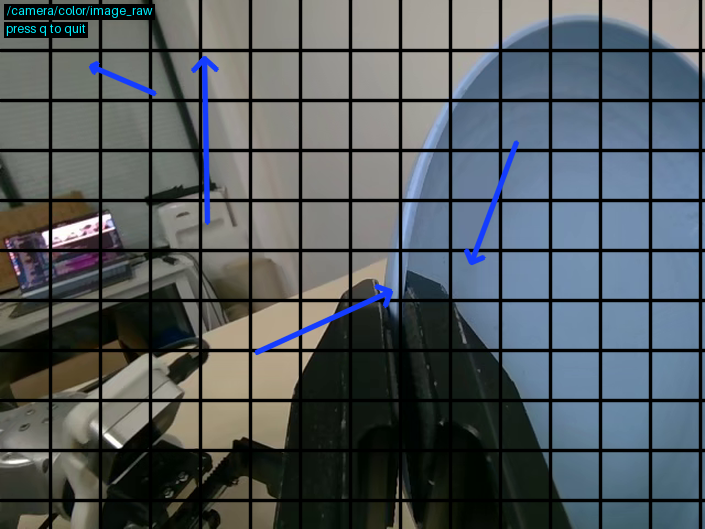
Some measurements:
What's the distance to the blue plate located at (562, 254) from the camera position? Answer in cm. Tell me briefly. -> About 14.0 cm from the camera.
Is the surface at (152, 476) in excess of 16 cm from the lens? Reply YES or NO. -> YES
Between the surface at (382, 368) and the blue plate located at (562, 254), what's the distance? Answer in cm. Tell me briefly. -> Best guess: 10.0 cm.
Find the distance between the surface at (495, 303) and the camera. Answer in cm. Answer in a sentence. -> Its depth is about 12.5 cm.
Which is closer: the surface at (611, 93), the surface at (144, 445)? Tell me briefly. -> The surface at (611, 93).
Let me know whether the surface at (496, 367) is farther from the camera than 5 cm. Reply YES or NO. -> YES
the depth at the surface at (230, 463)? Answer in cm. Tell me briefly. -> 24.6 cm from the camera.
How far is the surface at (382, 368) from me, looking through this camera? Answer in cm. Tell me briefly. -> 6.6 cm.
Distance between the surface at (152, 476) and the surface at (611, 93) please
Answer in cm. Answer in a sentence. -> It's about 26.4 cm.
